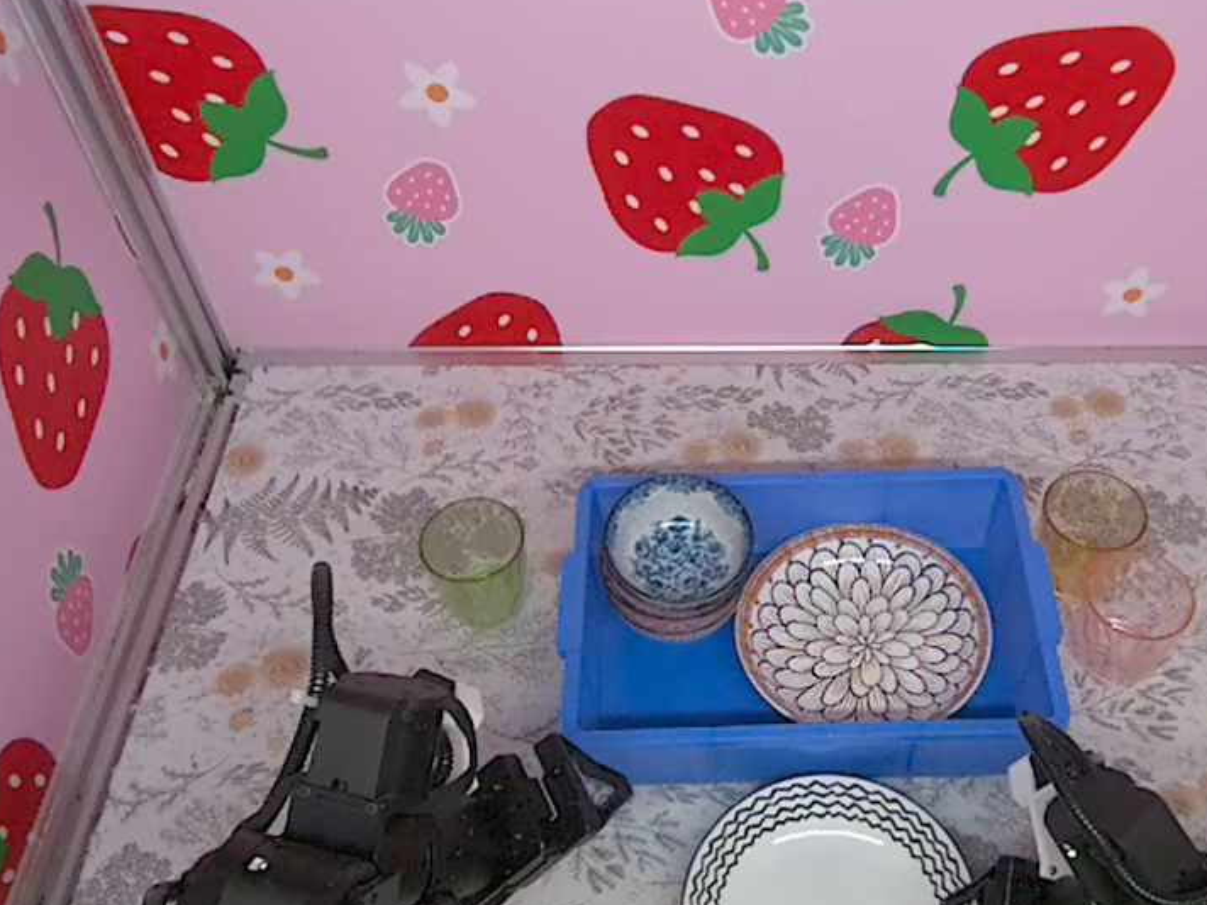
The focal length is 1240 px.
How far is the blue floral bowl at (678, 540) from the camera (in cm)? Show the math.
Physical size ≈ 10.7 cm
Endpoints: (678, 473), (678, 607)
Size in pixels = 607 - 473 = 134 px
Depth = focal length · physical size / size in pixels = 1240 · 10.7 / 134 = 99.0 cm
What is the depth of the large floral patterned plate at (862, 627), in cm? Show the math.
Physical size ≈ 21.1 cm
Endpoints: (731, 627), (992, 627)
Size in pixels = 992 - 731 = 261 px
Depth = focal length · physical size / size in pixels = 1240 · 21.1 / 261 = 100.2 cm
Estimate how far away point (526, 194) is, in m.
1.136
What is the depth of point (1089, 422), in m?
1.194
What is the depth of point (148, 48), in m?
1.013
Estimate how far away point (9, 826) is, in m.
0.937
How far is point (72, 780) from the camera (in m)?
1.004
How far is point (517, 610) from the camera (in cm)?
104.4
